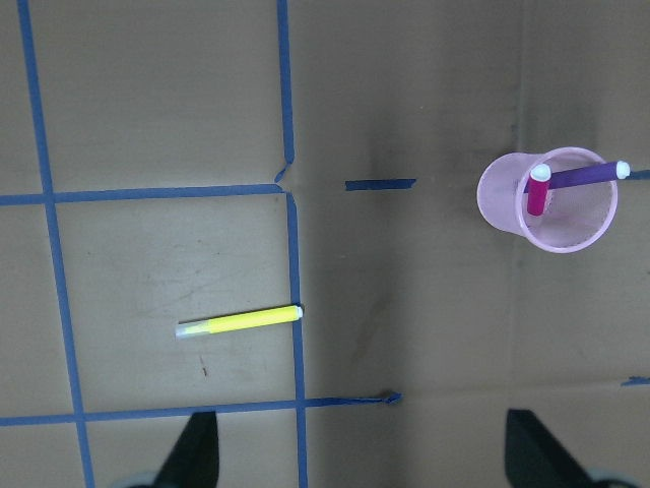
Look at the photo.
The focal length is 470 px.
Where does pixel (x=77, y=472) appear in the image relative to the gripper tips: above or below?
below
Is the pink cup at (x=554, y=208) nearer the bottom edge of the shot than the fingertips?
no
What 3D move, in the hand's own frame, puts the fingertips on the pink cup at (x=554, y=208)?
right by 0.22 metres, up by 0.06 metres and forward by 0.33 metres
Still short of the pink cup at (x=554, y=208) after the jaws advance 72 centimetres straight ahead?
no
